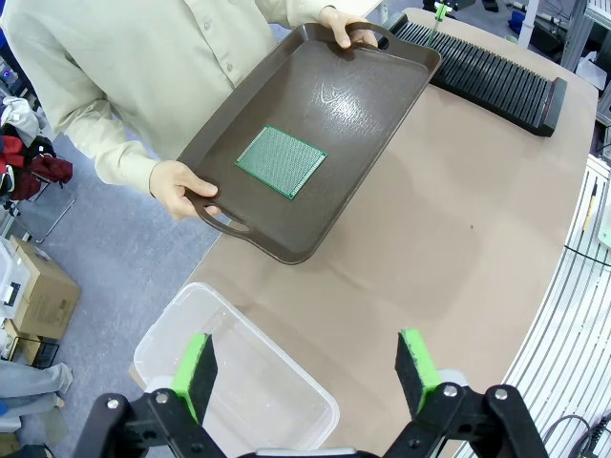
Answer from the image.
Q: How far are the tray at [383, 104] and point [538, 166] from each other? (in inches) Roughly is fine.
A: 15 inches
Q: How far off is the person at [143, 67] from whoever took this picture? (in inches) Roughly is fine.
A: 18 inches
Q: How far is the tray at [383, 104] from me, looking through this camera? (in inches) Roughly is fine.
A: 19 inches
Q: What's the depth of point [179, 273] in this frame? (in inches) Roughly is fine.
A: 64 inches
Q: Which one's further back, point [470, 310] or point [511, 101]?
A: point [511, 101]
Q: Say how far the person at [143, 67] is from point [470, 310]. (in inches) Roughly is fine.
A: 26 inches
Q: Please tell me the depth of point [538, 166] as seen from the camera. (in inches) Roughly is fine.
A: 23 inches
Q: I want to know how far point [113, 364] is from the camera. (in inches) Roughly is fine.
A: 59 inches
